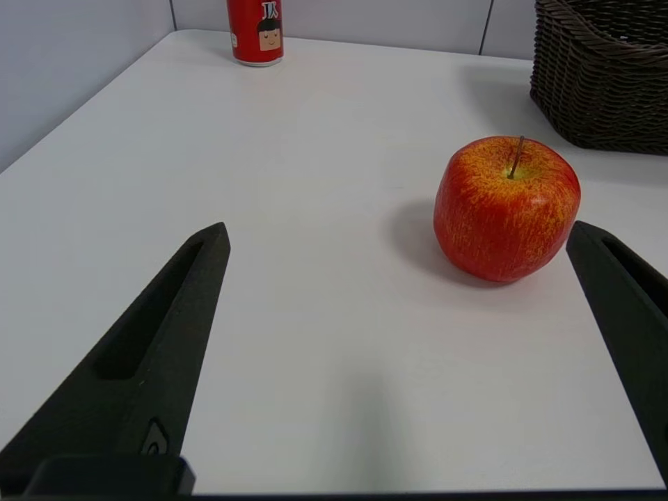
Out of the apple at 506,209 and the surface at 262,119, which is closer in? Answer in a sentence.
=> Of the apple at 506,209 and the surface at 262,119, nearest the camera position is the apple at 506,209.
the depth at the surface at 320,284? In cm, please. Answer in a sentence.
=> The range from the camera to the surface at 320,284 is 25.3 cm.
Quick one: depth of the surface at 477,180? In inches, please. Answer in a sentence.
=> In camera coordinates, the surface at 477,180 has a depth of 9.0 in.
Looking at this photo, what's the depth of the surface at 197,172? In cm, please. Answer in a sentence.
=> In camera coordinates, the surface at 197,172 has a depth of 33.5 cm.
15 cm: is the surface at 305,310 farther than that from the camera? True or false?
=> True
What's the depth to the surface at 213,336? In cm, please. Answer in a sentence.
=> The range from the camera to the surface at 213,336 is 22.4 cm.
